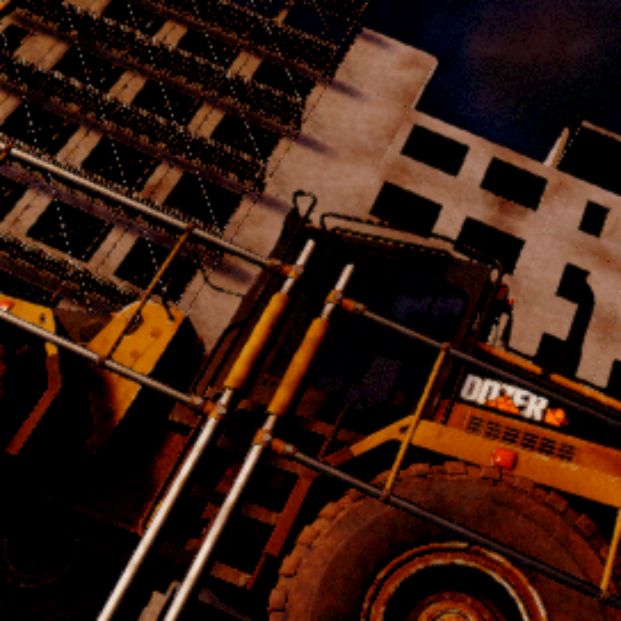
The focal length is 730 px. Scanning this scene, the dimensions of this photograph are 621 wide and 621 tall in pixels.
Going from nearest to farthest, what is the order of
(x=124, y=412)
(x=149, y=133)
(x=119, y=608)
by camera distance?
1. (x=119, y=608)
2. (x=124, y=412)
3. (x=149, y=133)

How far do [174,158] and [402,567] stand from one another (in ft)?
102

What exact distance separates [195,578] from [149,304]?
454 cm

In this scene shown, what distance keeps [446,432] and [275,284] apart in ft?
7.99

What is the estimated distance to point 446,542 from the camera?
3.73 metres

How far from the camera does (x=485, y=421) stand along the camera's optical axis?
5.25 m

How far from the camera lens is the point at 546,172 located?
3564cm

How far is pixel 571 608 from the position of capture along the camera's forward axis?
341 centimetres

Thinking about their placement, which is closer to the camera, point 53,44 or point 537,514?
point 537,514

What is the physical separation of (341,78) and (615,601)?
37.2 m

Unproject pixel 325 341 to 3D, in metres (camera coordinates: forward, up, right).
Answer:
(2.11, -0.10, 0.04)

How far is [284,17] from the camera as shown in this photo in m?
39.1

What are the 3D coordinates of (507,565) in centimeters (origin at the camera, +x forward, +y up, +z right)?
(359, -130, 100)

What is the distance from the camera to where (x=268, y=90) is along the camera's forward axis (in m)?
33.7

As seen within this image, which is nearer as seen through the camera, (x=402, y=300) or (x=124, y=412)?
(x=124, y=412)

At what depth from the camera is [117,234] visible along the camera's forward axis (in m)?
30.7

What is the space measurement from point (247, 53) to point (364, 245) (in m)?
33.1

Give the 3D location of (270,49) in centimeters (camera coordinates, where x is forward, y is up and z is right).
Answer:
(3718, 1243, -195)

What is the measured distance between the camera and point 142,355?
5762 millimetres

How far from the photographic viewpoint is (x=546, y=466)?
4.10 m

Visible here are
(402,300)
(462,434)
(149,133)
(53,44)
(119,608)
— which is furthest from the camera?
(53,44)

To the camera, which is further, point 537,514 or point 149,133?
point 149,133

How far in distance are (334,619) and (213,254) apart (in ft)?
91.2
